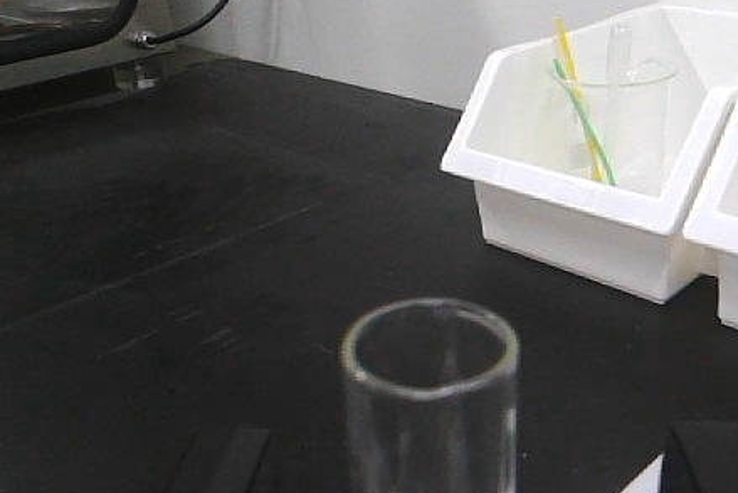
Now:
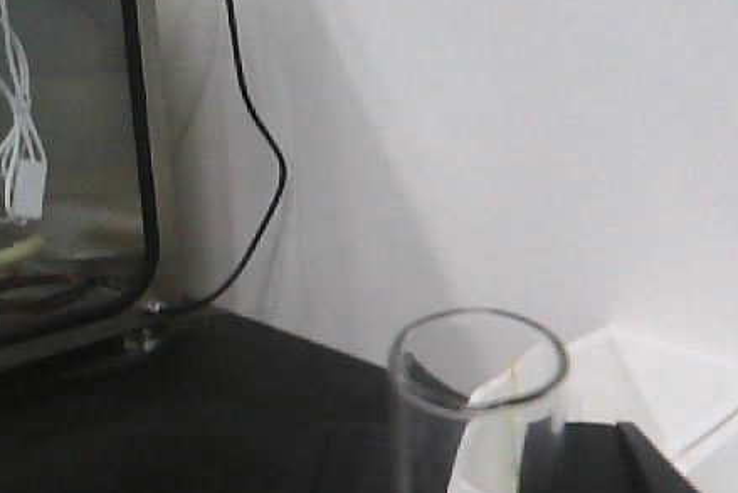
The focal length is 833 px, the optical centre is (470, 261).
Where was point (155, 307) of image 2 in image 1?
[142, 37]
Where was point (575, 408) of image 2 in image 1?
[619, 80]
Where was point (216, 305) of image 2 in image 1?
[213, 46]
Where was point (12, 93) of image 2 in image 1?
out of view
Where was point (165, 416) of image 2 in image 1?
[161, 143]
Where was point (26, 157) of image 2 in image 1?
out of view
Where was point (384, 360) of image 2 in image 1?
[400, 88]
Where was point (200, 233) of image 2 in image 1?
out of view
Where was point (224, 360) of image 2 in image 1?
[225, 97]
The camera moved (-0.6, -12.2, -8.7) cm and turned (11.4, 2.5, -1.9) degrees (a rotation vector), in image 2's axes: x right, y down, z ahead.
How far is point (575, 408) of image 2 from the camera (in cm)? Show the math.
In image 1: (619, 80)
Lens distortion: small
With the camera's turn undone = (619, 80) rotated by (-11.4, -2.5, 1.9) degrees = (582, 253)
Disparity in y = 253 - 408 = -155 px
Pixels from centre = 253 - 261 = -8 px
Depth = (focal length * move down - pixels from centre * move ahead) / disparity = (833 * (-12.2) - (-8) * (-8.7)) / (-155) = (-10162.6 - 69.6) / (-155) = -10232.2 / (-155) = 66.0 cm
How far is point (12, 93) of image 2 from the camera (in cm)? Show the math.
In image 1: out of view, so can't triangulate
Depth: about 83.6 cm
